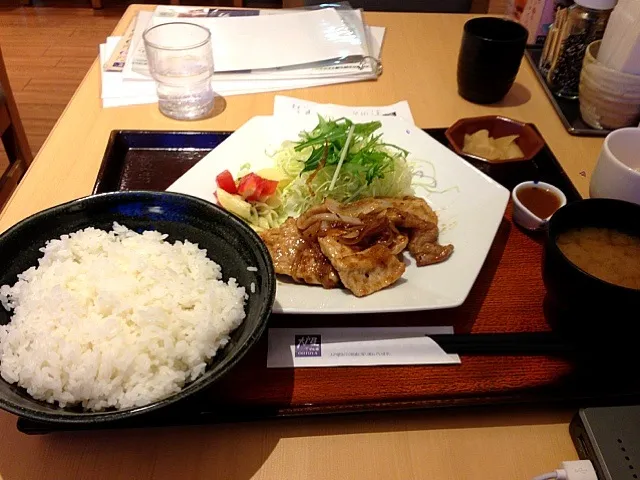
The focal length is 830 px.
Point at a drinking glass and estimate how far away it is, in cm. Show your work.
Location: (181, 69)
Endpoints: (171, 23), (192, 119)
Span in the image = √((192 − 171)² + (119 − 23)²) = 98 px
Physical span ≈ 8.8 cm
Depth = focal length × physical span / span in the image = 830 × 8.8 / 98 = 74.5 cm
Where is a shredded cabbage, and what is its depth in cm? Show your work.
Location: (329, 159)
Endpoints: (239, 175), (407, 153)
Span in the image = √((407 − 239)² + (175 − 153)²) = 169 px
Physical span ≈ 13.1 cm
Depth = focal length × physical span / span in the image = 830 × 13.1 / 169 = 64.3 cm
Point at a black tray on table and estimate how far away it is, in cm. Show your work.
Location: (473, 337)
Endpoints: (98, 192), (638, 387)
Span in the image = √((638 − 98)² + (387 − 192)²) = 574 px
Physical span ≈ 36.5 cm
Depth = focal length × physical span / span in the image = 830 × 36.5 / 574 = 52.8 cm
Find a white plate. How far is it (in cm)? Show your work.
Location: (455, 213)
Endpoints: (191, 168), (488, 249)
Span in the image = √((488 − 191)² + (249 − 168)²) = 308 px
Physical span ≈ 22.6 cm
Depth = focal length × physical span / span in the image = 830 × 22.6 / 308 = 60.9 cm
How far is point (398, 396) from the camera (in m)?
0.503
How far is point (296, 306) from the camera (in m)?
0.527
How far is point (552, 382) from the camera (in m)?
0.515
